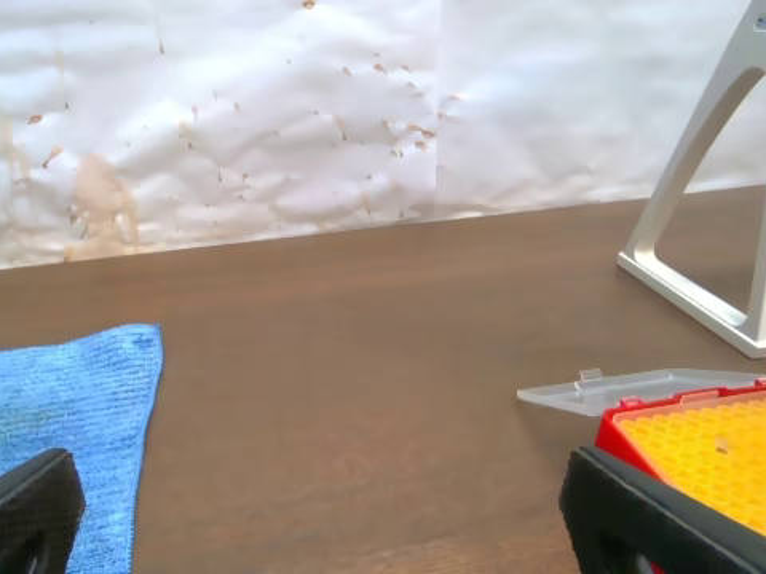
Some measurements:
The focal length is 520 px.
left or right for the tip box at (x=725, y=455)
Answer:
right
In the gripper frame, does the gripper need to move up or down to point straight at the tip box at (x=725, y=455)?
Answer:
down
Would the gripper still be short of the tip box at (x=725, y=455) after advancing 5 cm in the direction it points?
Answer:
yes
